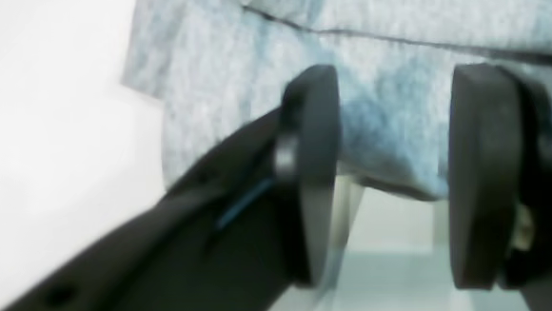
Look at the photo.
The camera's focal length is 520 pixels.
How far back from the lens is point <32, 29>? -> 14.7cm.
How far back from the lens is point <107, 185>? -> 14.9cm.
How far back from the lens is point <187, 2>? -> 13.9cm.
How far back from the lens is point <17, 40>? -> 14.7cm.
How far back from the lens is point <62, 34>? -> 14.7cm.
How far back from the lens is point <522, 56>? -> 14.2cm.
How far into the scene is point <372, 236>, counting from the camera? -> 14.9cm.
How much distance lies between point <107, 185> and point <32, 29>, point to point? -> 4.3cm.
